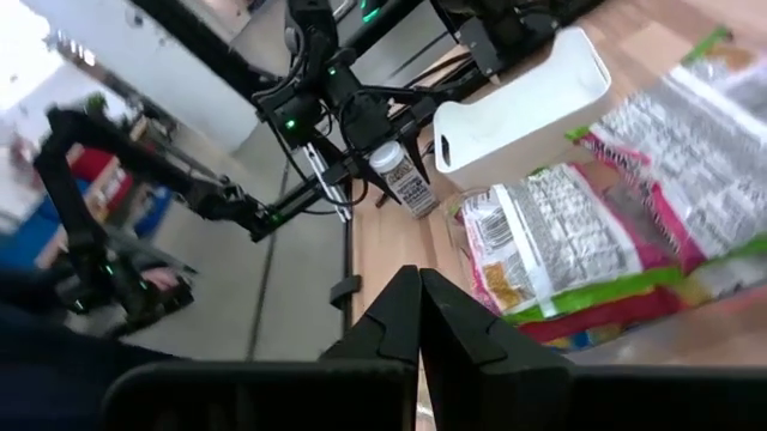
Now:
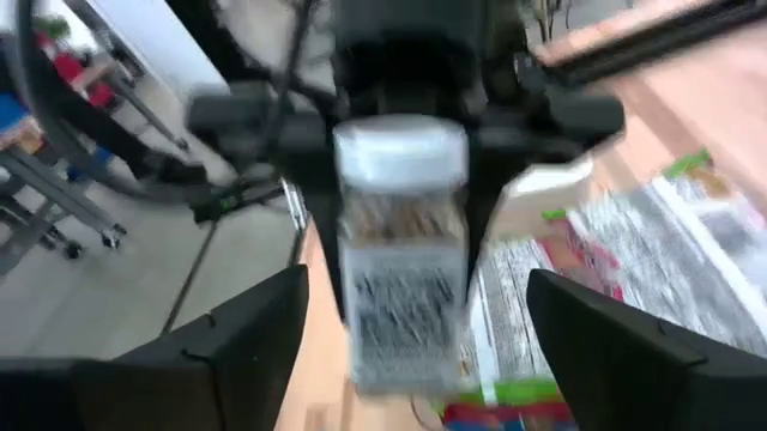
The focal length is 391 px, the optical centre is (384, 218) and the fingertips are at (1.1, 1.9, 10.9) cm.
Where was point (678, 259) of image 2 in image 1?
[710, 137]
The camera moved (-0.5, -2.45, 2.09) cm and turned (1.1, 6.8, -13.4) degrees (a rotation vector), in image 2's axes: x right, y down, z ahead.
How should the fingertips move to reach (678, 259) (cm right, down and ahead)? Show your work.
Same point in image 1: (710, 137)
Lens distortion: small
Without the rotation = (710, 137) rotated by (-1.1, -6.8, 13.4) degrees = (646, 217)
Parallax in y = 217 − 259 = -42 px
Pixels from centre = 217 − 218 = -1 px
Depth = (focal length × move down − pixels from centre × move ahead) / parallax = (391 × (-2.45) − (-1) × 2.09) / (-42) = (-957.95 − (-2.09)) / (-42) = -955.86 / (-42) = 22.8 cm
Right of the camera ≈ 17.4 cm
Down from the camera ≈ 2.4 cm
Offset = (right, down, depth) − fingertips = (17.4, 2.4, 22.8) − (1.1, 1.9, 10.9) = (16.3, 0.5, 11.9) cm
Between the fingers? no
